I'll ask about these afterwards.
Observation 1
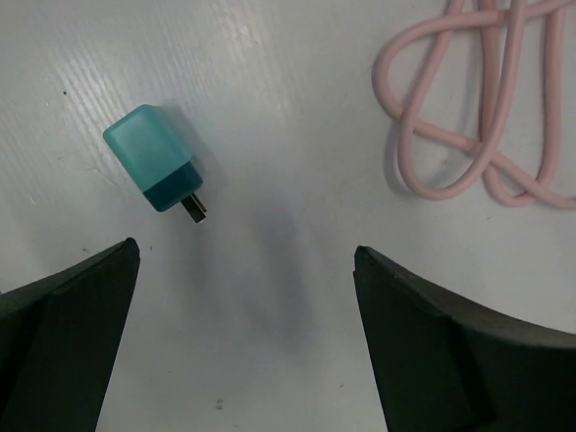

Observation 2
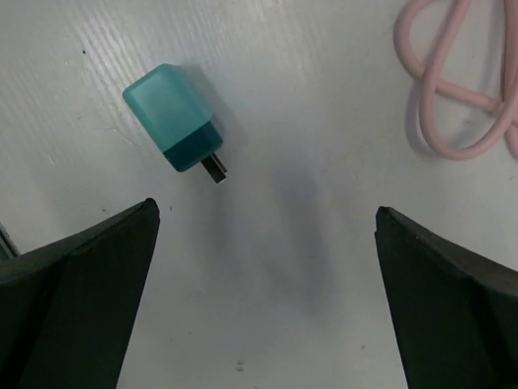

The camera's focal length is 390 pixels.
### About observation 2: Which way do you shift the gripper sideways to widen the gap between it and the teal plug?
right

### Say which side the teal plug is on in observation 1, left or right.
left

